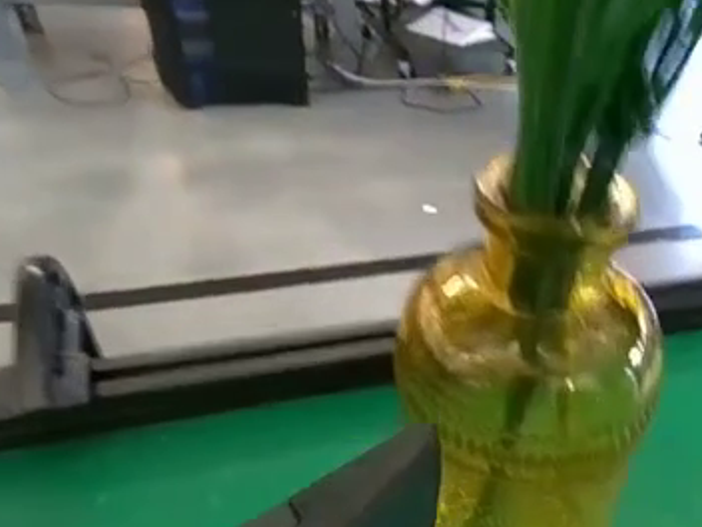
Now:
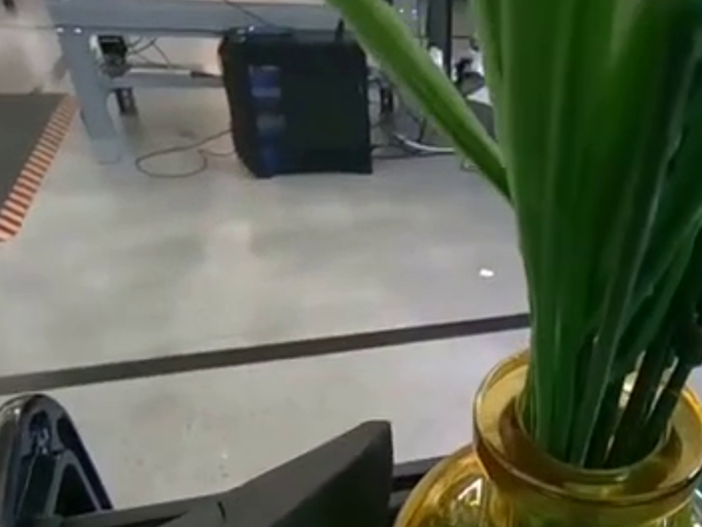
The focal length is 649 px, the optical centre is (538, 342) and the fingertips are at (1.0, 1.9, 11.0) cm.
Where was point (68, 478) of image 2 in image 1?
[82, 329]
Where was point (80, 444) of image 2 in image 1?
[82, 311]
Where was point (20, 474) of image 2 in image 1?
[48, 318]
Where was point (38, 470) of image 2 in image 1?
[56, 319]
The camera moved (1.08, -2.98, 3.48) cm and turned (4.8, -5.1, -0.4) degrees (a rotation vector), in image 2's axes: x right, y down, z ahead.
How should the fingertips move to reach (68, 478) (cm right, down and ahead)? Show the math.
Same point in image 1: (82, 329)
Lens distortion: small
Corrected for the turn = (82, 329) rotated by (-4.8, 5.1, 0.4) degrees = (163, 380)
Disparity in y = 380 − 478 = -98 px
Pixels from centre = 380 − 342 = 38 px
Depth = (focal length × move down − pixels from centre × move ahead) / disparity = (649 × (-2.98) − 38 × 3.48) / (-98) = (-1934.02 − 132.24) / (-98) = -2066.26 / (-98) = 21.1 cm
Right of the camera ≈ -15.5 cm
Down from the camera ≈ 4.4 cm
Offset = (right, down, depth) − fingertips = (-15.5, 4.4, 21.1) − (1.0, 1.9, 11.0) = (-16.5, 2.5, 10.1) cm
Would closing now pinch that exact spot? no
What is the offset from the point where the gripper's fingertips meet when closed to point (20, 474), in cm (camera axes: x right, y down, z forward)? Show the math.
Same point in image 1: (48, 318)
Lens distortion: small
Corrected for the turn = (48, 318) rotated by (-4.8, 5.1, 0.4) degrees = (133, 369)
Disparity in x = 133 − 20 = 113 px
Pixels from centre = 133 − 538 = -405 px
Depth = (focal length × move right − pixels from centre × move ahead) / disparity = (649 × 1.08 − (-405) × 3.48) / 113 = (700.92 − (-1409.4)) / 113 = 2110.32 / 113 = 18.7 cm
Right of the camera ≈ -15.1 cm
Down from the camera ≈ 3.8 cm
Offset = (right, down, depth) − fingertips = (-15.1, 3.8, 18.7) − (1.0, 1.9, 11.0) = (-16.1, 1.9, 7.7) cm
Would closing now pinch that exact spot? no
